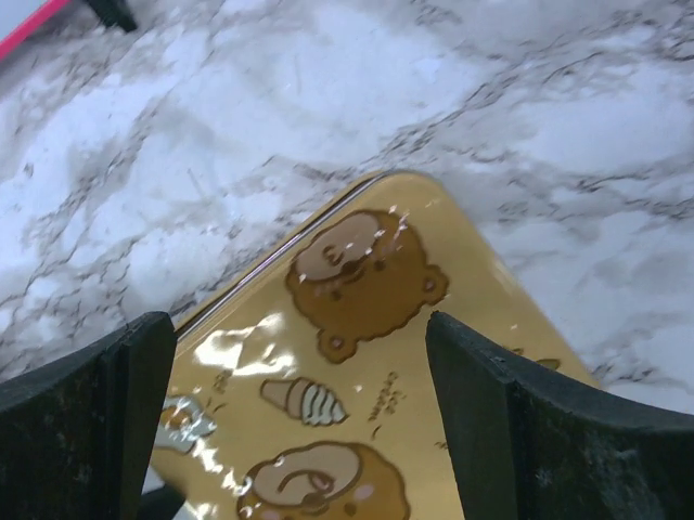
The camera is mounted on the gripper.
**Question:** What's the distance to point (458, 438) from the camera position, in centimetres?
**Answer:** roughly 11.8 cm

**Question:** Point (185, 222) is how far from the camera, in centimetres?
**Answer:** roughly 26.9 cm

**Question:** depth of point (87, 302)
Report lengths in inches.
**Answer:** roughly 11.1 in

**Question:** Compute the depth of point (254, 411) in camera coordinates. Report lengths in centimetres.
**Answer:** roughly 20.6 cm

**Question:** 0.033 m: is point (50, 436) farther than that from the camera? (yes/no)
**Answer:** yes

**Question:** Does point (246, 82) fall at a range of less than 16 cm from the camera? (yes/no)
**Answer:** no

